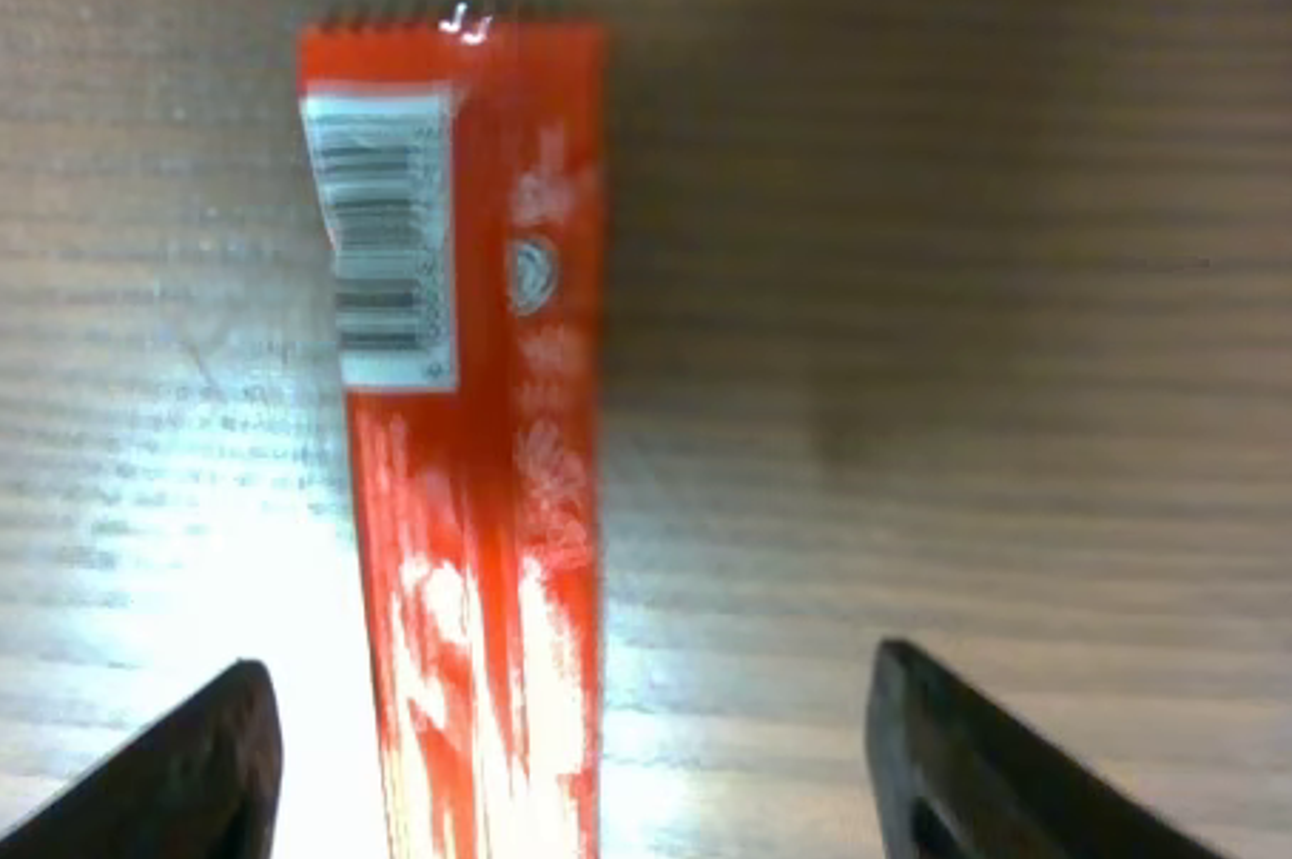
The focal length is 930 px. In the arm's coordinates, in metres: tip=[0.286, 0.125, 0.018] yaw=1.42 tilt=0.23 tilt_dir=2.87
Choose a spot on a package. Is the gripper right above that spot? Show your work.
Package: pixel (453, 100)
Where the gripper would land: (551, 679)
Offset right in the picture ≈ -0.010 m
Offset up in the picture ≈ 0.062 m
Picture right, in the arm's axes = (cos(yaw), sin(yaw)) = (cos(1.42), sin(1.42)) = (0.150, 0.989)
Picture up, in the arm's axes = (-sin(yaw), cos(yaw)) = (-0.989, 0.150)
Move = offset right × picture right + offset up × picture up = -0.010 × (0.150, 0.989) + 0.062 × (-0.989, 0.150) = (-0.063, -0.001) m
New position = tip + move = (0.286, 0.125) + (-0.063, -0.001) = (0.223, 0.124) m
Length of the move = √((-0.063)² + (-0.001)²) = 0.063 m
Lined up (within 0.02 m)? 0.063 ≥ 0.02, so no
